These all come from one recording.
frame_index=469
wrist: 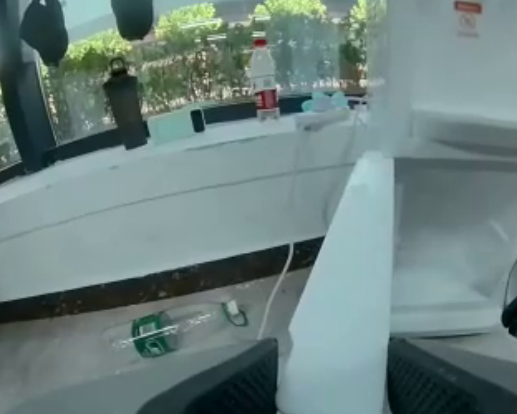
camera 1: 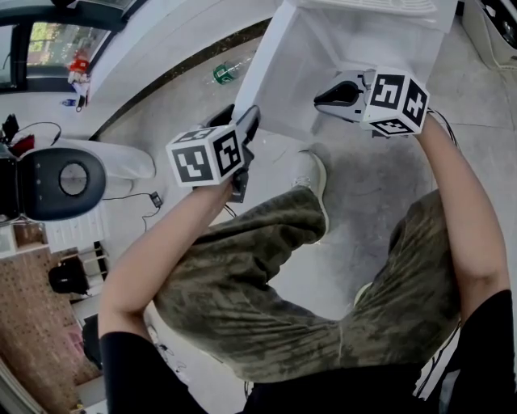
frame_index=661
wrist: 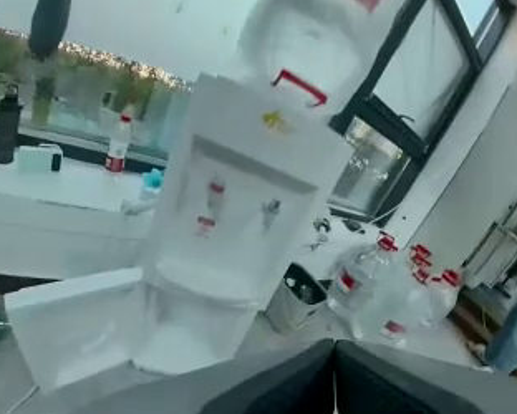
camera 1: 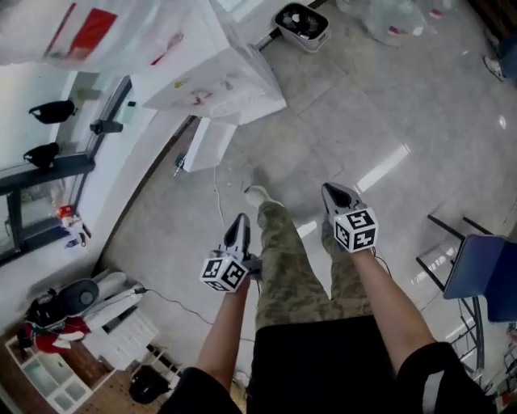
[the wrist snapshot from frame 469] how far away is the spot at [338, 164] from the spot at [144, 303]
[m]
0.638 metres
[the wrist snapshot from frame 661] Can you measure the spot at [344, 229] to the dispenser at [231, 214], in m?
1.072 metres
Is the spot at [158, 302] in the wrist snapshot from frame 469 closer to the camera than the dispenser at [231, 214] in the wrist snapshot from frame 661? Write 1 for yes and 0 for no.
0
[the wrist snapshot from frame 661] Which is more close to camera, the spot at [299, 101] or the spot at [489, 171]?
the spot at [299, 101]
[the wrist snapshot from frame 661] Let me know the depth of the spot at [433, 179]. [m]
1.533 metres
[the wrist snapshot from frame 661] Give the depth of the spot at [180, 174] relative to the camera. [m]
0.477 metres
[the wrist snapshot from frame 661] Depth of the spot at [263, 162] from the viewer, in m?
0.461 metres
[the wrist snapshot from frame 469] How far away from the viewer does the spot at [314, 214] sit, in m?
0.608 metres
